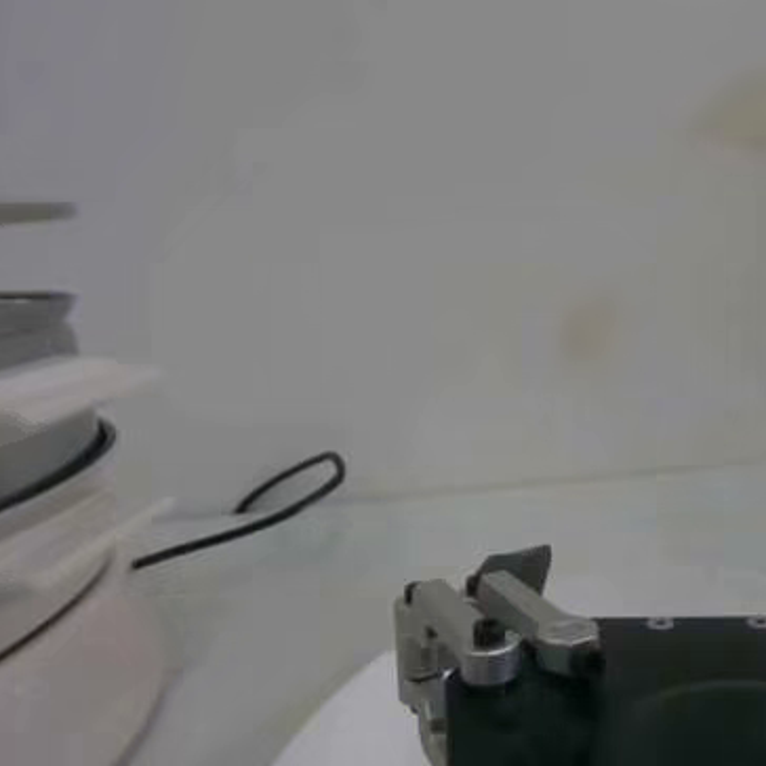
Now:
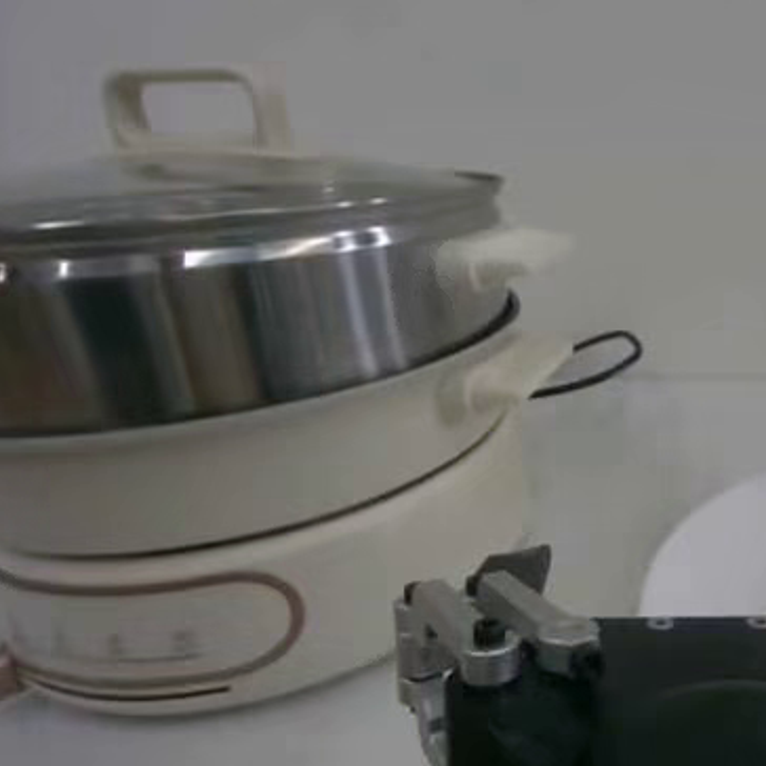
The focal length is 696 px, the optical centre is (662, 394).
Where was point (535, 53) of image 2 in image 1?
[197, 149]
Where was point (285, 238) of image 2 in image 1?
out of view
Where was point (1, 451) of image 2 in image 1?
out of view
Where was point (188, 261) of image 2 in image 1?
out of view
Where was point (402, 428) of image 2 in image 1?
out of view
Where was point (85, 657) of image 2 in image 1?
out of view
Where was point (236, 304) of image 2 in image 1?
out of view
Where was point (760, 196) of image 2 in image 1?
[473, 294]
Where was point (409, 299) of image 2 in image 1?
out of view
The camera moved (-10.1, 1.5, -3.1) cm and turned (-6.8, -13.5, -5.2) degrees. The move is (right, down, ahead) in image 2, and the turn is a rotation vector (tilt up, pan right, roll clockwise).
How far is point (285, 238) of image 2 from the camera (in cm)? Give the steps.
In image 1: out of view, so can't triangulate
Depth by eye: about 28.2 cm
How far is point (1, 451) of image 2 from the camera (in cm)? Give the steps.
In image 1: out of view, so can't triangulate
Depth by eye: about 28.5 cm
